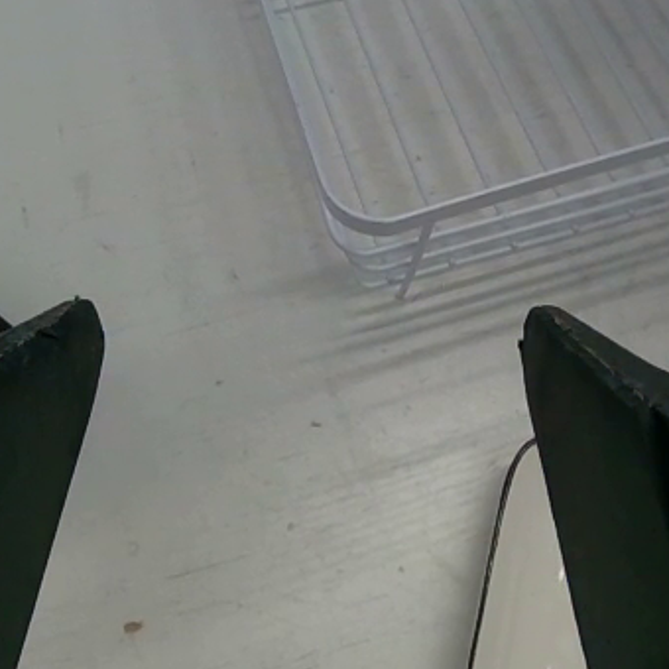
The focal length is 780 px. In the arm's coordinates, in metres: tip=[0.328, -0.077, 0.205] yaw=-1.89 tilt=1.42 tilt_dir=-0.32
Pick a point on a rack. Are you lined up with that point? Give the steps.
Rack: at (544, 40)
Where the gripper would land, going straight down: (319, 515)
Error right in the picture ≈ 0.123 m
Error up in the picture ≈ 0.256 m
Picture right, in the arm's axes = (cos(yaw), sin(yaw)) = (cos(-1.89), sin(-1.89)) = (-0.314, -0.949)
Picture up, in the arm's axes = (-sin(yaw), cos(yaw)) = (0.949, -0.314)
Move = error right · picture right + error up · picture up = 0.123 · (-0.314, -0.949) + 0.256 · (0.949, -0.314) = (0.204, -0.197) m
Goal = tip + move = (0.328, -0.077) + (0.204, -0.197) = (0.532, -0.274) m
Distance to move = √(0.204² + (-0.197)²) = 0.284 m
Lined up (within 0.02 m)? 0.284 ≥ 0.02, so no
